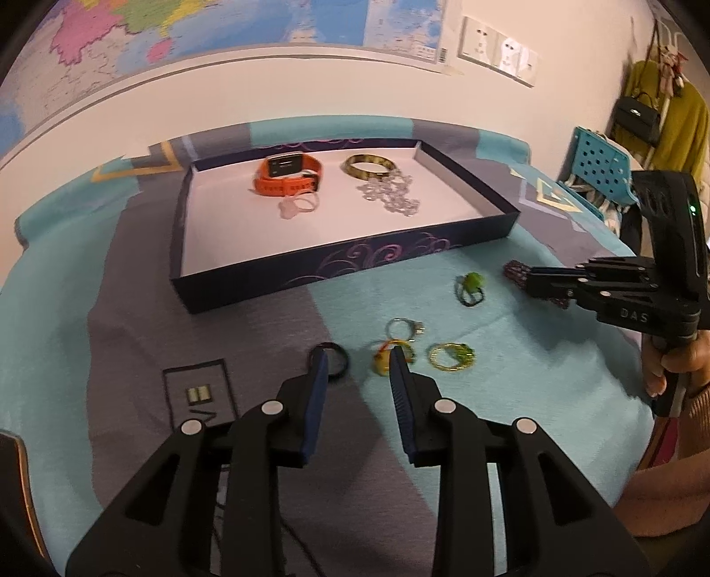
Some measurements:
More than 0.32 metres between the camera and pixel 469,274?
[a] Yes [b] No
b
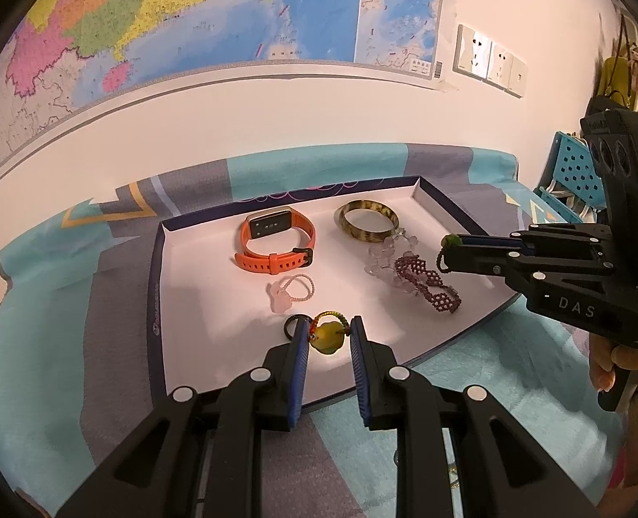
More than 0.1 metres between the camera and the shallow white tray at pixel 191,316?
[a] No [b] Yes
b
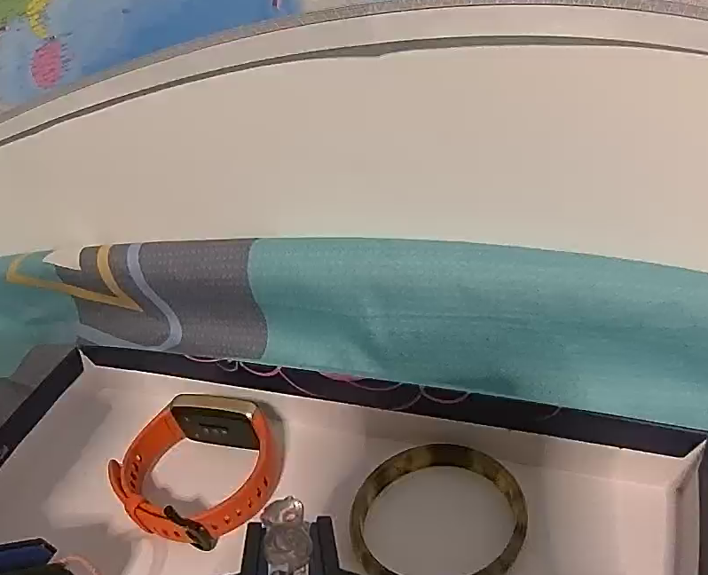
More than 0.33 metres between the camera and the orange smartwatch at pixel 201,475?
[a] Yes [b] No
b
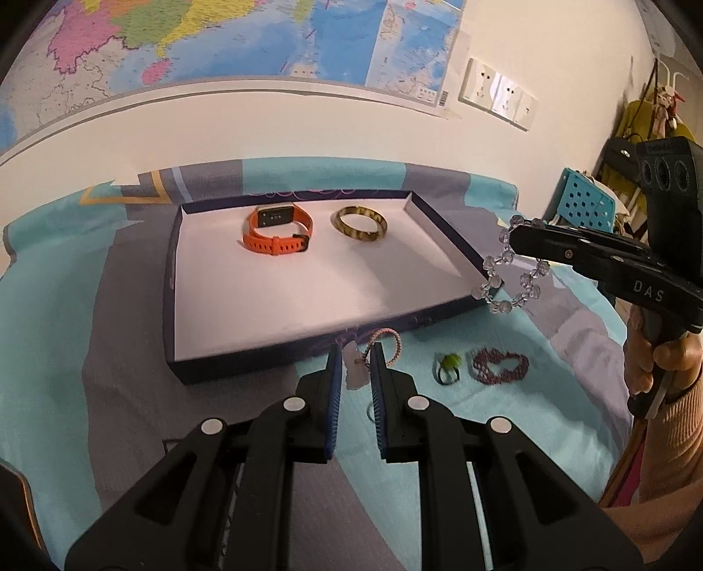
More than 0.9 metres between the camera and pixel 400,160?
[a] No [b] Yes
a
